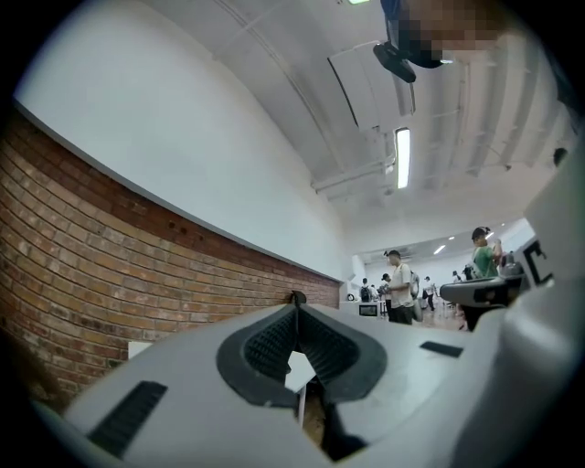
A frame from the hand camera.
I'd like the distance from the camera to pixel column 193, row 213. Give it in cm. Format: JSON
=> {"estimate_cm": 61.6}
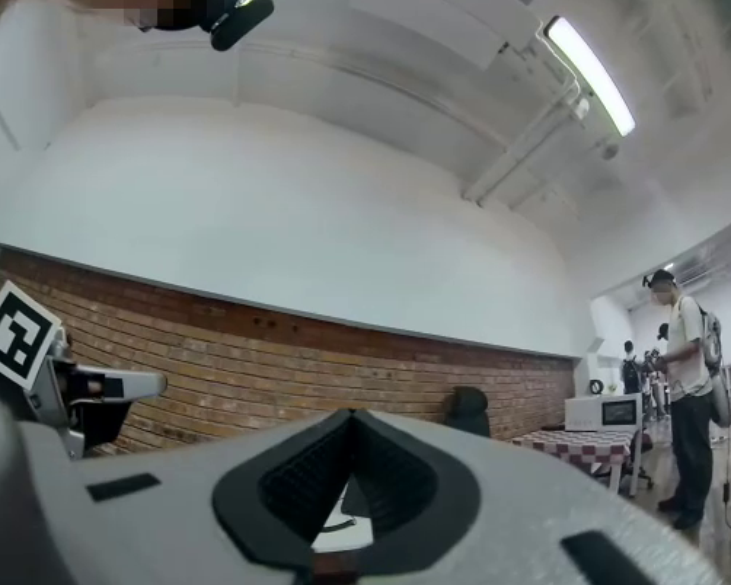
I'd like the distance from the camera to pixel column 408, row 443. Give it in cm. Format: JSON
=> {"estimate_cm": 7.3}
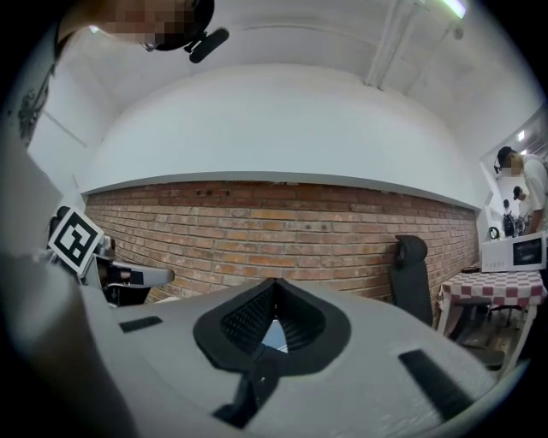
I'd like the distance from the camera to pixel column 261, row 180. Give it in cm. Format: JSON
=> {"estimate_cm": 64.9}
